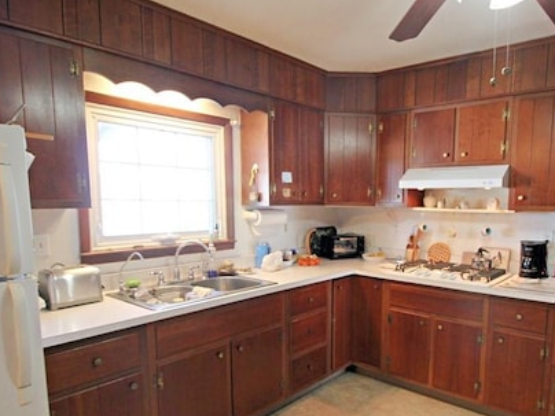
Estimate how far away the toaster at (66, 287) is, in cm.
217.4
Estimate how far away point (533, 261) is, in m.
2.982
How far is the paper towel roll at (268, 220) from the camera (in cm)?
345.3
